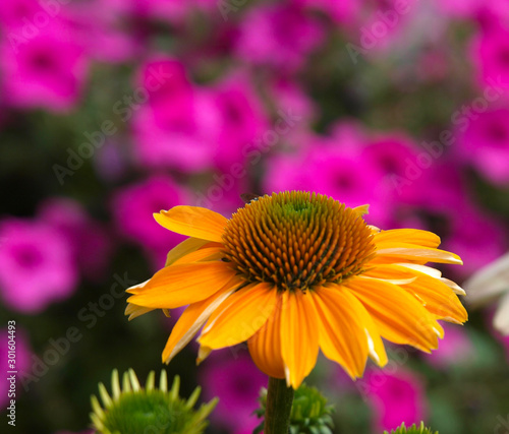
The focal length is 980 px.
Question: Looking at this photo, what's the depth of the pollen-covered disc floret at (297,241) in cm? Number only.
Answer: 25.8

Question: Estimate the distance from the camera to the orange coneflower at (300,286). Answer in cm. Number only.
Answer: 24.6

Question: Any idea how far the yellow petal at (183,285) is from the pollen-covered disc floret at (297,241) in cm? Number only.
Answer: 3.3

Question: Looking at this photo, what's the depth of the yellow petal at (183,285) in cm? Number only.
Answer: 24.6

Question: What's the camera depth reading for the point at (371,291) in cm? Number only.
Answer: 24.2

